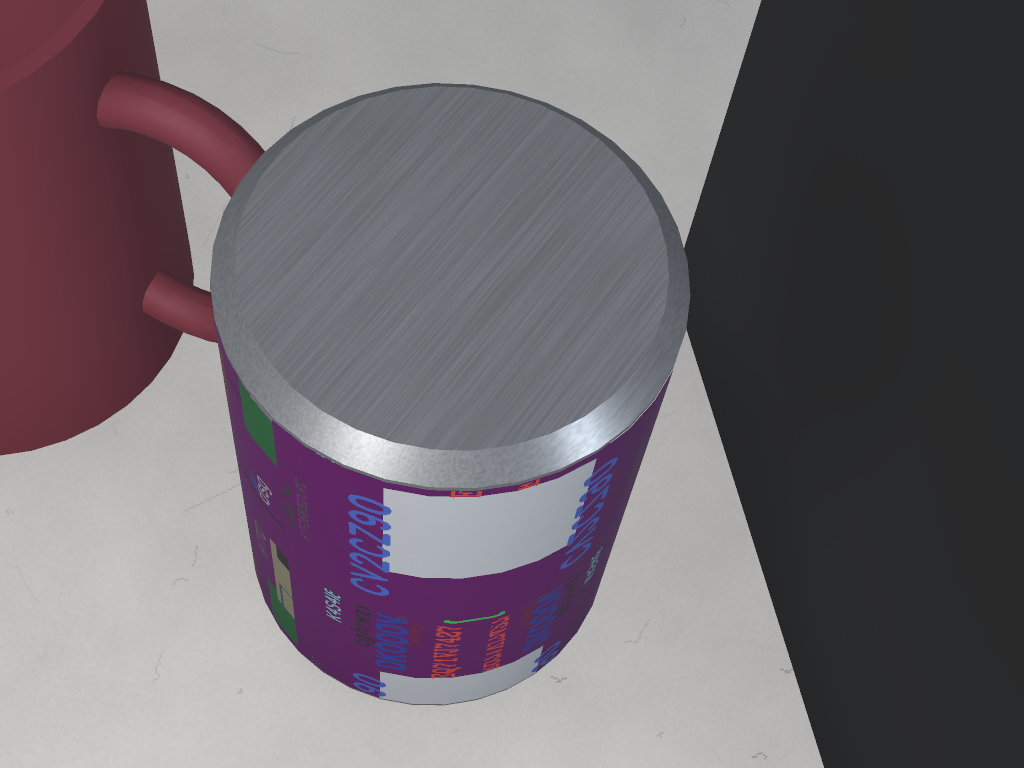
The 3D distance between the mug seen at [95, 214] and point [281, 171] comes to 5.9 cm.
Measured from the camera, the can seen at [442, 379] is 23.0 cm away.
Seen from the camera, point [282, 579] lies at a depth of 28.9 cm.
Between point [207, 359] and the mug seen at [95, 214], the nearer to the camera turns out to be the mug seen at [95, 214].
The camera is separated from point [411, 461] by 22.5 cm.
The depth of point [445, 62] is 40.0 cm.
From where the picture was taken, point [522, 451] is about 22.6 cm away.
